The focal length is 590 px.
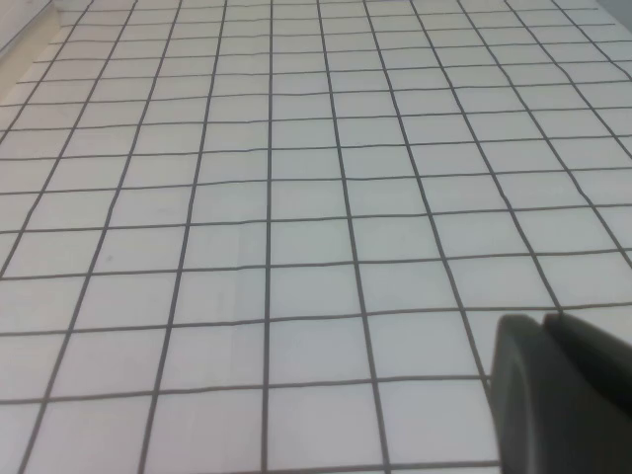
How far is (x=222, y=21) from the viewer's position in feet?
1.93

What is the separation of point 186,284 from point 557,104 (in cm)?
31.0

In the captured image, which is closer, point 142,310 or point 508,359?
point 508,359

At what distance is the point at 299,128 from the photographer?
43.0 centimetres

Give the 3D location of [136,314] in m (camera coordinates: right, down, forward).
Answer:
(-0.085, 0.035, 0.298)

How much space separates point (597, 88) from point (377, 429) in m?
0.35

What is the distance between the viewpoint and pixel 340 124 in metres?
0.43

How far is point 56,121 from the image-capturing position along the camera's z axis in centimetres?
44.5

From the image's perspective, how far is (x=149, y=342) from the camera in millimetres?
285

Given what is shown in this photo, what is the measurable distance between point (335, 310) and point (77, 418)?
12.5cm

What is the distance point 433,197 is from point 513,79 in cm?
17.6

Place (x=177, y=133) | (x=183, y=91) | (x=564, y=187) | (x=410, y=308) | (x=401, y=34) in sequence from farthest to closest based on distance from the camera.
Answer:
(x=401, y=34) → (x=183, y=91) → (x=177, y=133) → (x=564, y=187) → (x=410, y=308)

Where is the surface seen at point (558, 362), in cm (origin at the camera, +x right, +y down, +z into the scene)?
(3.8, 1.8, 9.2)

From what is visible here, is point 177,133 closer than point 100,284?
No

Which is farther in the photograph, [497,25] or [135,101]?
[497,25]

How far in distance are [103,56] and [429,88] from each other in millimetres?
286

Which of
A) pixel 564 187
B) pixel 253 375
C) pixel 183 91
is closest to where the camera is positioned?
pixel 253 375

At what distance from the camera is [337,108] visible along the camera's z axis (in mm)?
452

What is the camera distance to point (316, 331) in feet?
0.94

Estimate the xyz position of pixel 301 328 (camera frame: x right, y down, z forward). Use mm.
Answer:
(-3, 41, 288)

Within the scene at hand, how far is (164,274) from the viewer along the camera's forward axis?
0.32m

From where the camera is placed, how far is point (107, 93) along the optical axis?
18.81 inches

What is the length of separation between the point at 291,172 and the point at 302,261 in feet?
0.28
